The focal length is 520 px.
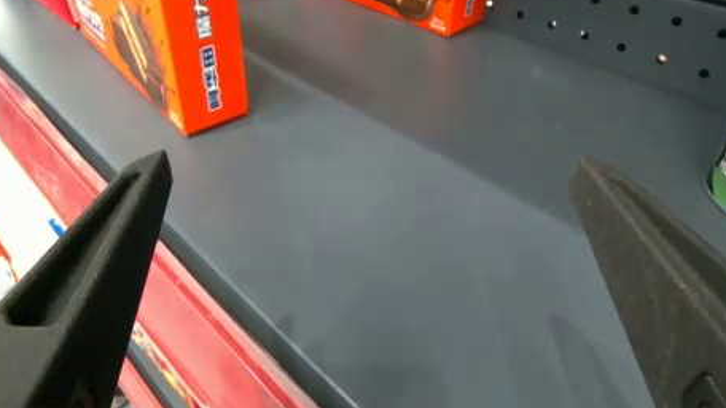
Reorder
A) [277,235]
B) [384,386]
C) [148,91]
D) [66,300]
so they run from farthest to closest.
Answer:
1. [148,91]
2. [277,235]
3. [384,386]
4. [66,300]

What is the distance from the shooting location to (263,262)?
0.24 metres

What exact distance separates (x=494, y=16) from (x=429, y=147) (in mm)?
183

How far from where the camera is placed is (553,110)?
34.9 centimetres

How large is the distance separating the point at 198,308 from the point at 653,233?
18.8 centimetres

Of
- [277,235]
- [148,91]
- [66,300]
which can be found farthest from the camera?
[148,91]

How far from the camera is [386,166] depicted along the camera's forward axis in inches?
11.77

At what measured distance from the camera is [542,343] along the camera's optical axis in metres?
0.22

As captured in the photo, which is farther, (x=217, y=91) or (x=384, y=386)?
(x=217, y=91)

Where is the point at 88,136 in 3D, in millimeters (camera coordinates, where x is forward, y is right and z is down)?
(305, -164, -40)

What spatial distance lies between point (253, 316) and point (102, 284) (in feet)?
0.47

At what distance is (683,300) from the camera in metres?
0.09

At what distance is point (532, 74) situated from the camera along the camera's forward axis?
384 millimetres

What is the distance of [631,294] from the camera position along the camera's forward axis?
4.09 inches

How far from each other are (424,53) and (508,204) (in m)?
0.17

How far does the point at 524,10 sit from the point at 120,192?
38.7cm

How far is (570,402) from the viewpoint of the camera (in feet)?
0.67

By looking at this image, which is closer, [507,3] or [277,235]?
[277,235]

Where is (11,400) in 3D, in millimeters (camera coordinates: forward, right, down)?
(64, -44, 25)

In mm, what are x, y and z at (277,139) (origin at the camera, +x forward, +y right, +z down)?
(312, -51, -39)

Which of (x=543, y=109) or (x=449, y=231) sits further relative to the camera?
(x=543, y=109)

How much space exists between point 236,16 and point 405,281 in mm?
167

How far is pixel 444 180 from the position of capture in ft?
0.96
